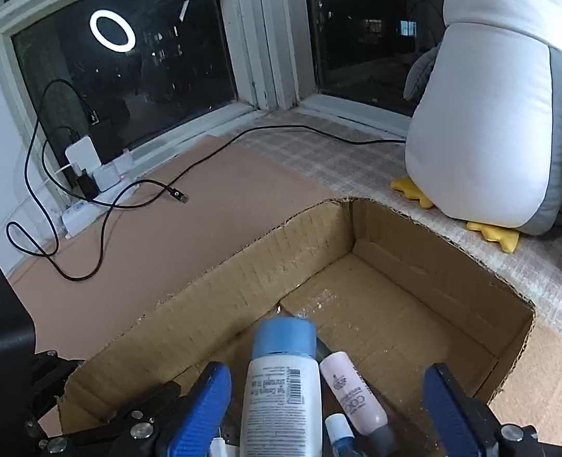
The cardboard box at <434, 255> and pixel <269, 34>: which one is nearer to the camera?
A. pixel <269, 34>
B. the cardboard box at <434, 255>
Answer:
B
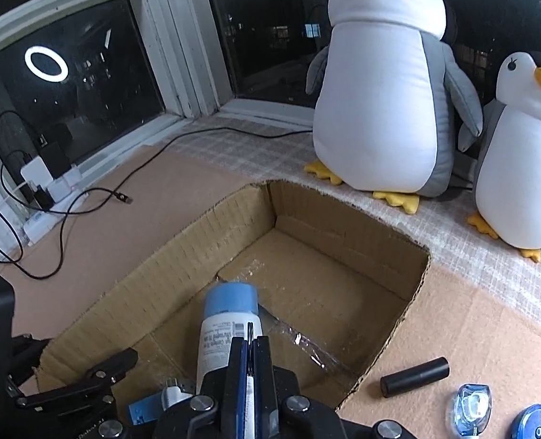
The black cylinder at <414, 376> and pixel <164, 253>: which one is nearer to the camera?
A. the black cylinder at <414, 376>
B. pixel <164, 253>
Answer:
A
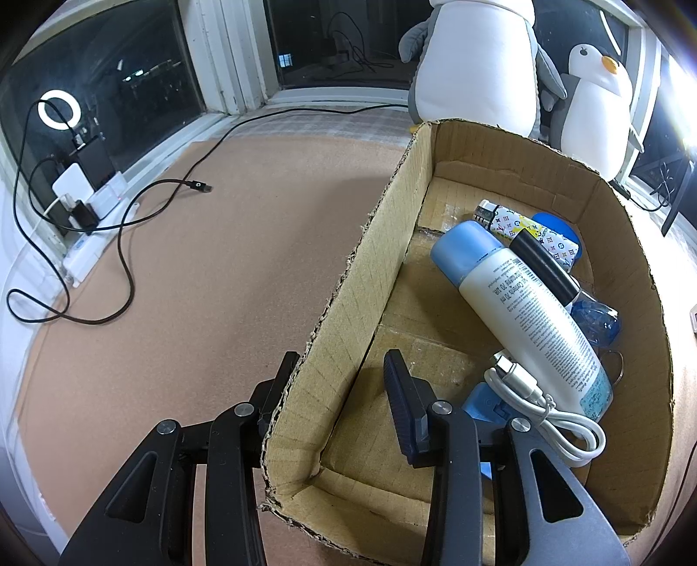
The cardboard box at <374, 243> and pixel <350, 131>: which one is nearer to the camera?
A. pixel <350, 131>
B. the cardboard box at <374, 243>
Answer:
B
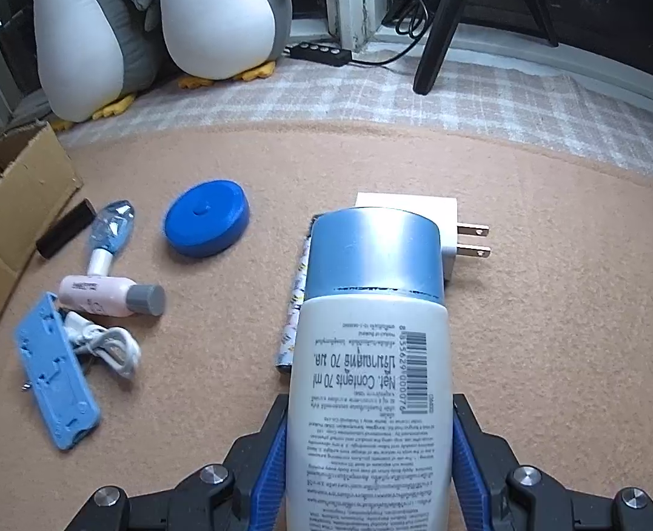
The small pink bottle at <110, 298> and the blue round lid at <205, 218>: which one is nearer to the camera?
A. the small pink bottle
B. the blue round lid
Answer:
A
